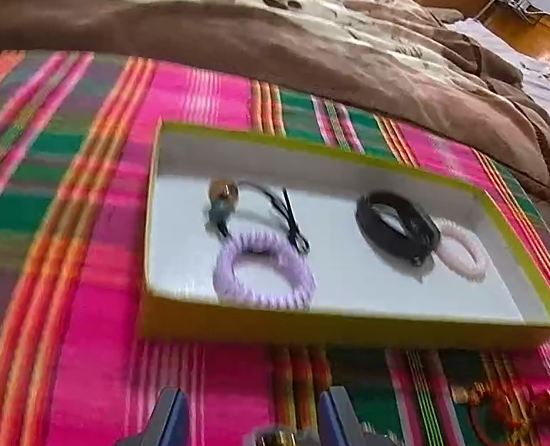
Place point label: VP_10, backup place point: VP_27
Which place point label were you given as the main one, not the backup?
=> The main place point label is VP_10.
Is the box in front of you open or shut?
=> Open at the top
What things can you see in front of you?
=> I can see a shallow box holding a purple coiled ring, a black band, a pale pink ring and a dark cord with beads, on a striped colourful cloth with a brown blanket behind it.
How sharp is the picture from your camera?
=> The picture is somewhat soft and blurry, though the main objects can still be made out.
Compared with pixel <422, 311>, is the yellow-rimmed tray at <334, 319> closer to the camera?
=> yes
